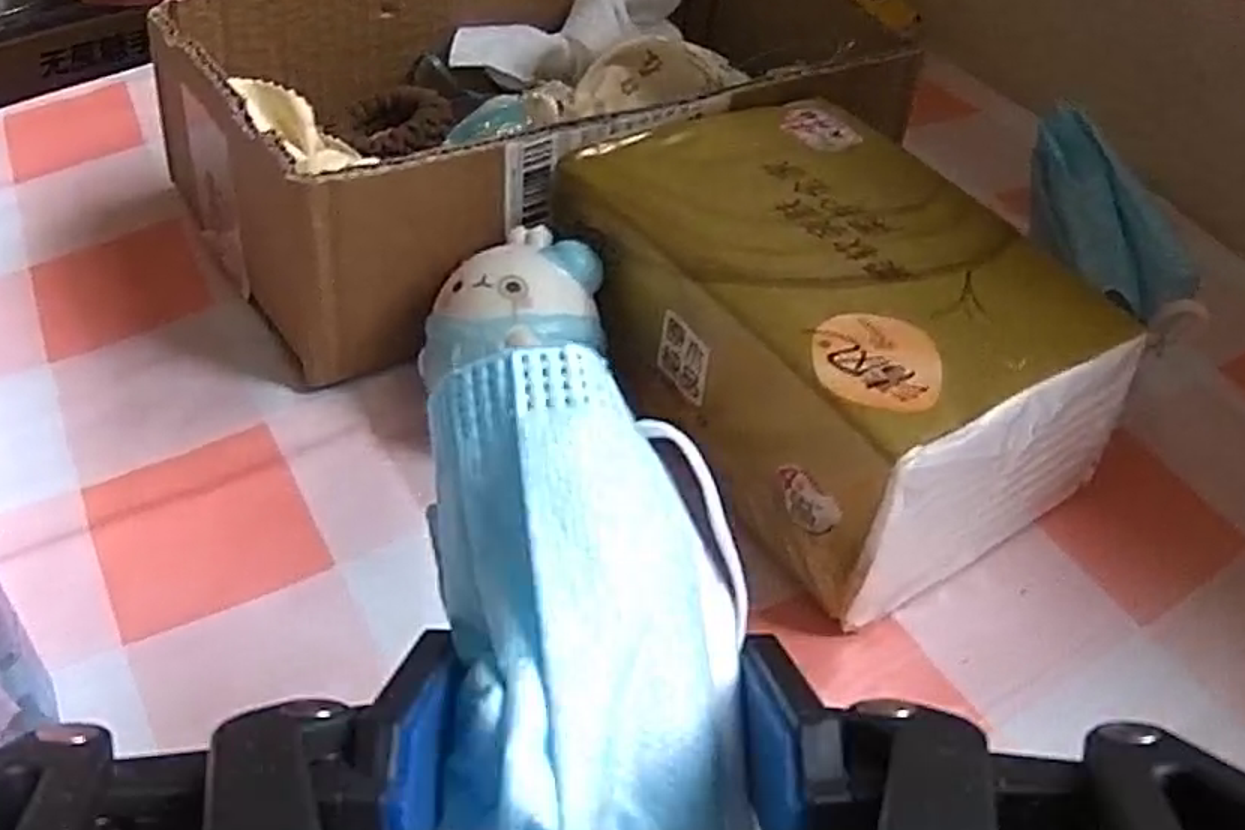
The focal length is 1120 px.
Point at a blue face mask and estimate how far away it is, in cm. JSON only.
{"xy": [579, 587], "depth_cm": 12.7}
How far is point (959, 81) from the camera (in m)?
0.491
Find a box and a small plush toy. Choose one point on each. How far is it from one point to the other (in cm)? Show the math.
Box: pixel (377, 227), depth ≈ 27.7 cm
Small plush toy: pixel (519, 294), depth ≈ 26.8 cm
Difference in the image plane ≈ 4.1 cm
Depth difference = 27.7 - 26.8 = 0.9 cm
Total distance = √(difference in the image plane² + depth difference²) = √(4.1² + 0.9²) = 4.2 cm
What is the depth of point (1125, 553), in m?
0.278
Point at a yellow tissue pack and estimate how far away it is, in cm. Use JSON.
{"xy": [842, 317], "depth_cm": 24.6}
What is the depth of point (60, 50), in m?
0.925
